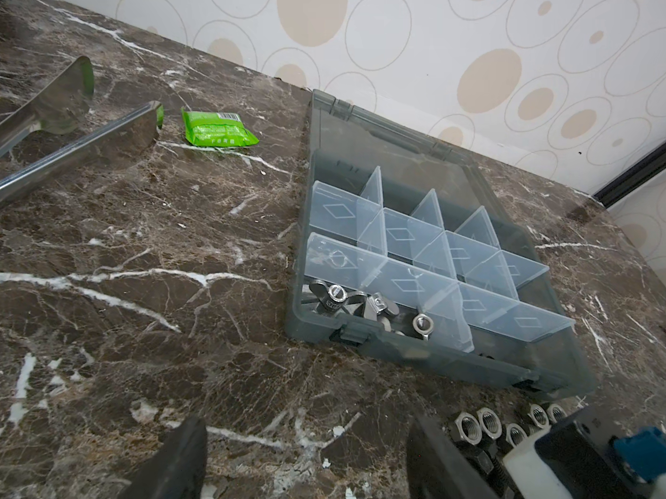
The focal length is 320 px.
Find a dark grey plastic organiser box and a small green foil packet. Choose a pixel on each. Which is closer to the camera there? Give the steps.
Dark grey plastic organiser box: at (357, 142), depth ≈ 48.6 cm
Small green foil packet: at (212, 130), depth ≈ 35.9 cm
Depths: 35.9 < 48.6
Closer: small green foil packet
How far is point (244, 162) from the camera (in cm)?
37.5
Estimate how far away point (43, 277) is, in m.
0.232
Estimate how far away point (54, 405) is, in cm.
19.5
